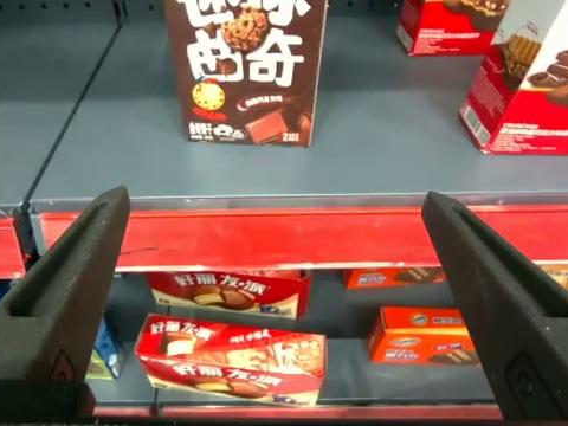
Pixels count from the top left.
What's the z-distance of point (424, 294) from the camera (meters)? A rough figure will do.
0.65 m, roughly.
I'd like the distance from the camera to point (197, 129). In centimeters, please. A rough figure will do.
I'd say 27 cm.
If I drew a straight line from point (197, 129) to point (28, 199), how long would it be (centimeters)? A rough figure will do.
They're about 12 cm apart.
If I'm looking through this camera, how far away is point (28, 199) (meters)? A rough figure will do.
That's 0.24 m.
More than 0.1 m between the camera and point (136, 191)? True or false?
true
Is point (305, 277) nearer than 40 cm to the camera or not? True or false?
false
